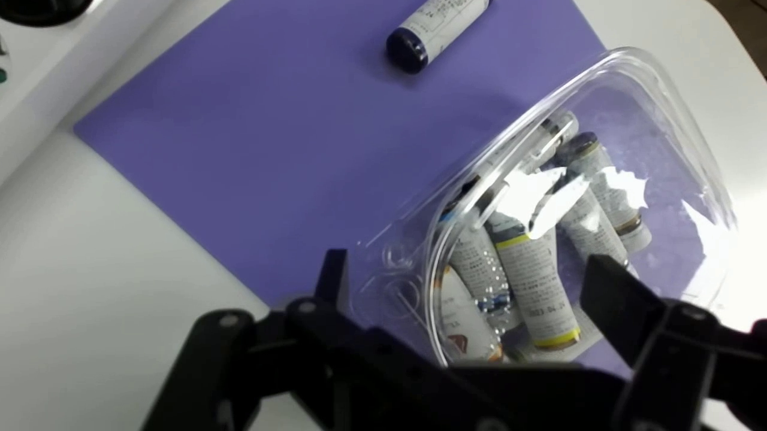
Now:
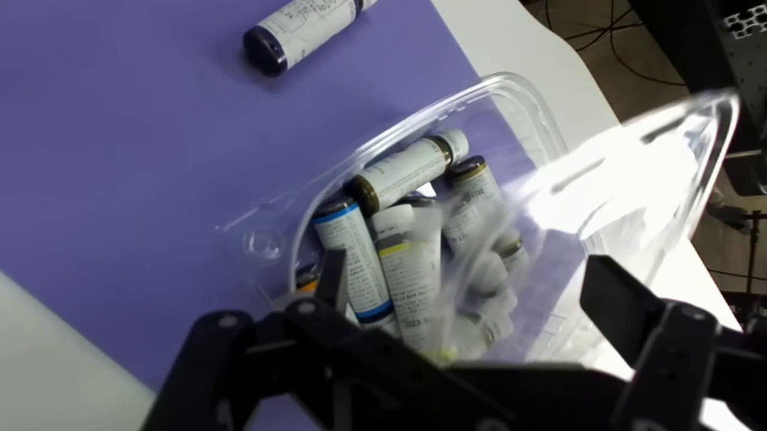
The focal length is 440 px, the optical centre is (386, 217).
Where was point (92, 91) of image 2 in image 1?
[269, 102]
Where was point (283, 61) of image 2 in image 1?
[424, 58]
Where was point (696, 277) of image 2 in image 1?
out of view
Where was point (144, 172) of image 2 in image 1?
[312, 170]
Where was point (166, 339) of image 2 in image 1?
hidden
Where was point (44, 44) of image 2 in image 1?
[232, 66]
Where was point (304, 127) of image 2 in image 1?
[440, 118]
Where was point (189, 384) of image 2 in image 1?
on the gripper
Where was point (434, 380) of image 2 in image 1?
on the gripper
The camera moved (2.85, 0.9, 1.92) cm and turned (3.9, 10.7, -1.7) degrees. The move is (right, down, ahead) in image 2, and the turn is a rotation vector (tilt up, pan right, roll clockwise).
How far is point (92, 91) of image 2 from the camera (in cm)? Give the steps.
In image 1: (269, 102)
Lens distortion: small
Without the rotation = (269, 102) rotated by (-3.9, -10.7, 1.7) degrees = (181, 122)
Disparity in x = 181 − 92 = 89 px
Pixels from centre = 181 − 386 = -205 px
Depth = (focal length × move right − pixels from centre × move ahead) ÷ disparity = (440 × 2.85 − (-205) × 1.92) ÷ 89 = (1254 − (-393.6)) ÷ 89 = 1647.6 ÷ 89 = 18.5 cm
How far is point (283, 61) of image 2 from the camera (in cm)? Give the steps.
In image 1: (424, 58)
Lens distortion: small
Without the rotation = (424, 58) rotated by (-3.9, -10.7, 1.7) degrees = (346, 91)
Disparity in x = 346 − 283 = 63 px
Pixels from centre = 346 − 386 = -40 px
Depth = (focal length × move right − pixels from centre × move ahead) ÷ disparity = (440 × 2.85 − (-40) × 1.92) ÷ 63 = (1254 − (-76.8)) ÷ 63 = 1330.8 ÷ 63 = 21.1 cm
